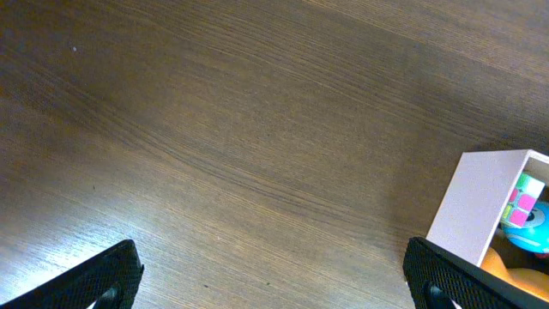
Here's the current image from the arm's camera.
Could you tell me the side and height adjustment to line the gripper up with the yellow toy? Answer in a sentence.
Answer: The horizontal and vertical correction to target the yellow toy is 28.1cm right and 18.7cm down.
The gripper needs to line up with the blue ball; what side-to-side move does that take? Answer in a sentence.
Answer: The side offset from the fingertips to the blue ball works out to 28.2cm right.
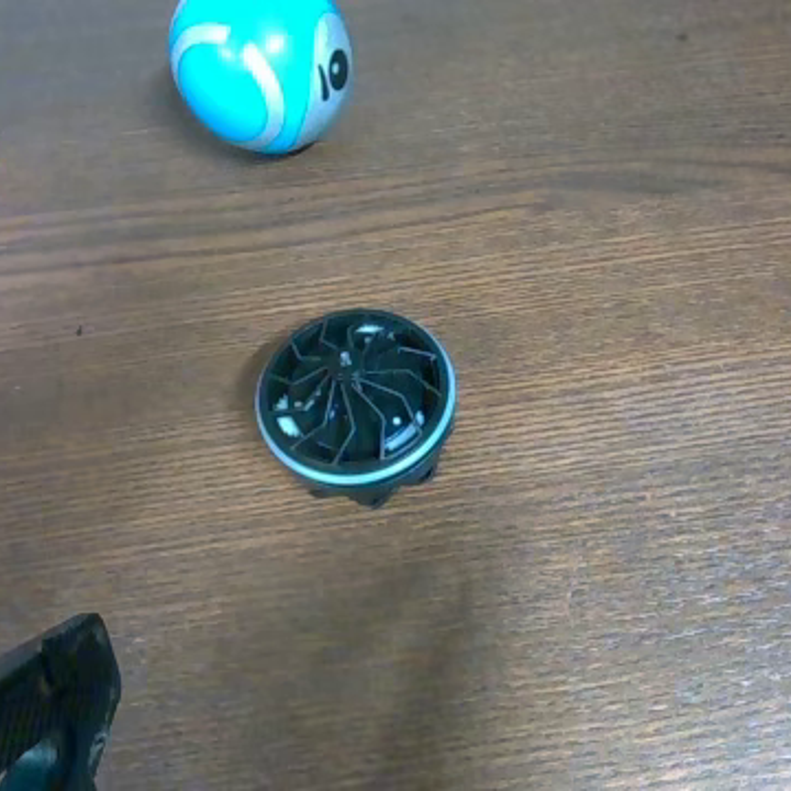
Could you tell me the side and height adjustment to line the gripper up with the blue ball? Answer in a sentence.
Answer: The horizontal and vertical correction to target the blue ball is 6.2cm left and 7.6cm up.
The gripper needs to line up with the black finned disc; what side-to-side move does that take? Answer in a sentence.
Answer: The side offset from the fingertips to the black finned disc works out to 2.7cm left.
